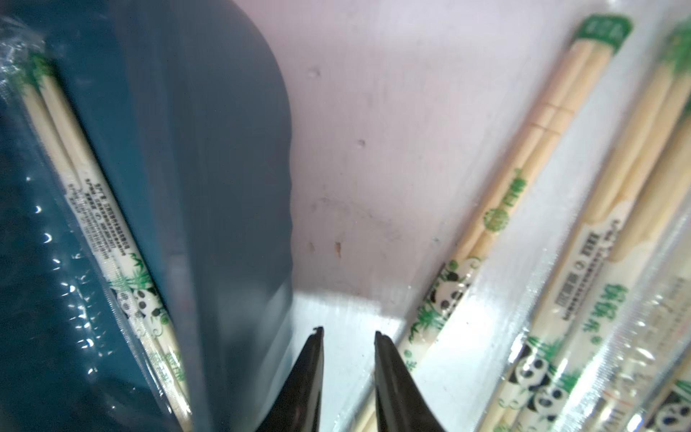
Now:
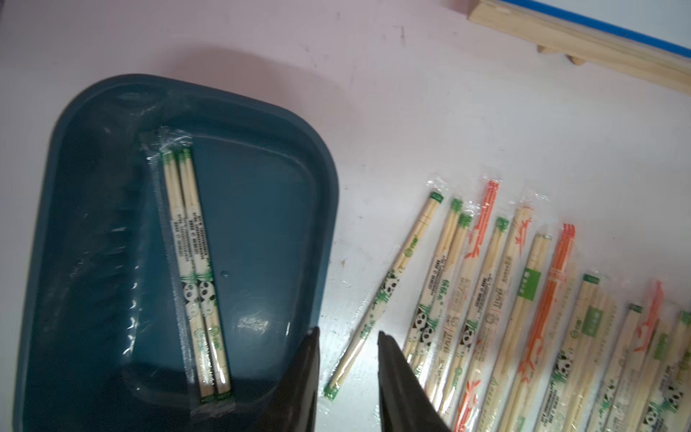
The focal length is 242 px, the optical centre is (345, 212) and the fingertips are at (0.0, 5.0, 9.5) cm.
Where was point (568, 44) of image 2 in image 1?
out of view
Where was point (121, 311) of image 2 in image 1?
[59, 325]
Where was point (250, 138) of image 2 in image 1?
out of view
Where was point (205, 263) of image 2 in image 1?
[131, 262]
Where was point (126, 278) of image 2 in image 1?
[45, 284]
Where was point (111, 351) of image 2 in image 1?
[66, 371]
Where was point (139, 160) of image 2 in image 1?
out of view
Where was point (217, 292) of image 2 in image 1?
[164, 303]
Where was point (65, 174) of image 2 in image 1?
out of view
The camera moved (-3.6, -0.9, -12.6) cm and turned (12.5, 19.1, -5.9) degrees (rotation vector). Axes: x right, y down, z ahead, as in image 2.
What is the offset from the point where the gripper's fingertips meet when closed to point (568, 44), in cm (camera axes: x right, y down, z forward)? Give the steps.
Same point in image 1: out of view, so can't triangulate
Estimated depth ≈ 18.8 cm
Right of the camera ≈ 17.4 cm
Down from the camera ≈ -12.3 cm
From the fingertips = (right, down, depth) − fingertips = (17.4, -12.3, 18.8) − (0.0, 5.0, 9.5) = (17.4, -17.3, 9.3) cm
Would closing now pinch that exact spot? no
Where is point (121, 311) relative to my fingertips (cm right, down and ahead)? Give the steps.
Same point in image 1: (59, 325)
Lens distortion: small
With the camera's turn undone = (59, 325) rotated by (-12.5, -19.1, 5.9) degrees = (-458, 477)
Disparity in x = -458 − 121 = -579 px
Pixels from centre = -458 − 345 = -803 px
Depth = (focal length × move right − pixels from centre × move ahead) ÷ disparity = (242 × (-3.6) − (-803) × (-12.6)) ÷ (-579) = (-871.2 − 10117.8) ÷ (-579) = -10989 ÷ (-579) = 19.0 cm
Right of the camera ≈ -17.7 cm
Down from the camera ≈ 7.3 cm
From the fingertips = (right, down, depth) − fingertips = (-17.7, 7.3, 19.0) − (0.0, 5.0, 9.5) = (-17.7, 2.3, 9.5) cm
Would closing now pinch that exact spot? no
